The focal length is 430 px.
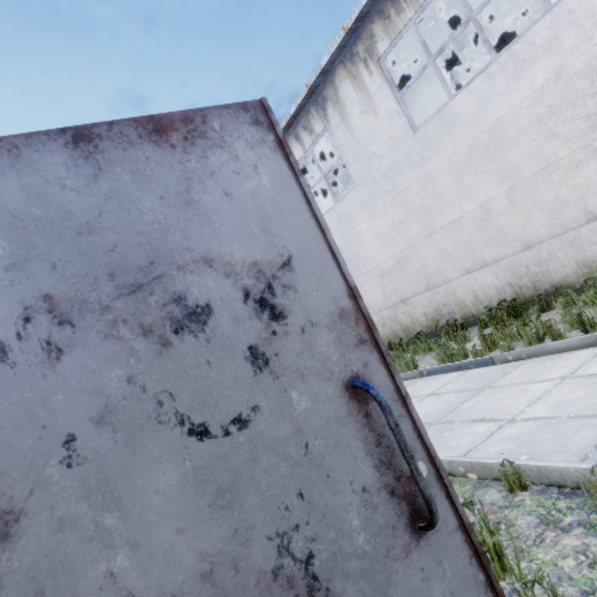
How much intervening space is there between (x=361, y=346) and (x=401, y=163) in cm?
1125

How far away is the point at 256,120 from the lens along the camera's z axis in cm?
131

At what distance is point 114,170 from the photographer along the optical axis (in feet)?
3.47

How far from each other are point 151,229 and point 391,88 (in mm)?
11617

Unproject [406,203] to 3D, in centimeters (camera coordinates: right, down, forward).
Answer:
(278, -248, 1189)

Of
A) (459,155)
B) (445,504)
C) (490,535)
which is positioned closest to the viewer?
(445,504)

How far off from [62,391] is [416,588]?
3.27 feet

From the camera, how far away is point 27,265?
2.94ft

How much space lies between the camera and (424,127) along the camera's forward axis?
10812mm

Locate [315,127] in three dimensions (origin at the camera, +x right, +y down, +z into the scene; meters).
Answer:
(0.44, -5.25, 13.66)

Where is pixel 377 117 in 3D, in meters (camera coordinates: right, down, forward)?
(1.97, -4.69, 11.77)

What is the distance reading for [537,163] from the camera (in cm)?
916

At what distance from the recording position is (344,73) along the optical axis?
12.1 meters

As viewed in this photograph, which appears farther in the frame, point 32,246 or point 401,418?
point 401,418

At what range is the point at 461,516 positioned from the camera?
1225mm

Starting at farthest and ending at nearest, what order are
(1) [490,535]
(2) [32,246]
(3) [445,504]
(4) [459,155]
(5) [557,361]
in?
(4) [459,155], (5) [557,361], (1) [490,535], (3) [445,504], (2) [32,246]

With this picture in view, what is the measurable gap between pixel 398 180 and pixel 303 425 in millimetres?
11582

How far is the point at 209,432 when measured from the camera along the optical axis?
98 cm

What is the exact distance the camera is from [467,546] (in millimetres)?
1214

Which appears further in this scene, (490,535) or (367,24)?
(367,24)

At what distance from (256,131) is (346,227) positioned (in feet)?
42.4

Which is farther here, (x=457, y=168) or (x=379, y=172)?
(x=379, y=172)

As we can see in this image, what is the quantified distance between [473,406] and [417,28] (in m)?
8.85
